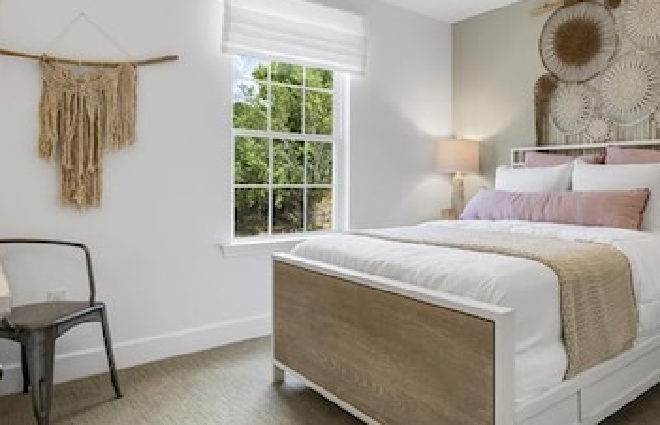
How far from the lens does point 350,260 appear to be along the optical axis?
86.2 inches

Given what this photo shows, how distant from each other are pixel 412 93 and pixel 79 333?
9.85ft

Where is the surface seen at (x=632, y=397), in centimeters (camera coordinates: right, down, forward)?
(127, 78, 190)

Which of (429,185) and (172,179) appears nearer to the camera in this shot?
(172,179)

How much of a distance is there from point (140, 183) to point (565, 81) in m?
3.05

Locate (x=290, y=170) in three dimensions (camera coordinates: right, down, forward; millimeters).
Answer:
(-265, -323, 3745)

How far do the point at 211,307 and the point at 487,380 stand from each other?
228 centimetres

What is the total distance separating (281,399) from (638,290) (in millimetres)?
1735

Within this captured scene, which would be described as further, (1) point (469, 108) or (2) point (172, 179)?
(1) point (469, 108)

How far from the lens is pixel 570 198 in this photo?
8.76 feet

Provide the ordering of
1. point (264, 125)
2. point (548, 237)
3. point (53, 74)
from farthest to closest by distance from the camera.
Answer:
1. point (264, 125)
2. point (53, 74)
3. point (548, 237)

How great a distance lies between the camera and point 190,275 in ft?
10.7

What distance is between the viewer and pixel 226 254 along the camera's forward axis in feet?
11.1

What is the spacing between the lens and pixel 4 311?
2.45 feet

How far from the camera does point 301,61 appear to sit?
3.57 meters

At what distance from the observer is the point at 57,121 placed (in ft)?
9.29

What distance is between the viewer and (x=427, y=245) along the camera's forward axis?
2199 millimetres

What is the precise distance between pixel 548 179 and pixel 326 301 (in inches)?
71.3

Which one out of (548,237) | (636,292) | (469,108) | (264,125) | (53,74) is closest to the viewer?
(636,292)

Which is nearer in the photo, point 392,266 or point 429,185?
point 392,266

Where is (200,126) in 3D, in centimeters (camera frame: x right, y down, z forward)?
(-79, -55, 326)

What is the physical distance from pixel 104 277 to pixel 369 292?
178 cm

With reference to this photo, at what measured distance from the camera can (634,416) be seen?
2074 mm
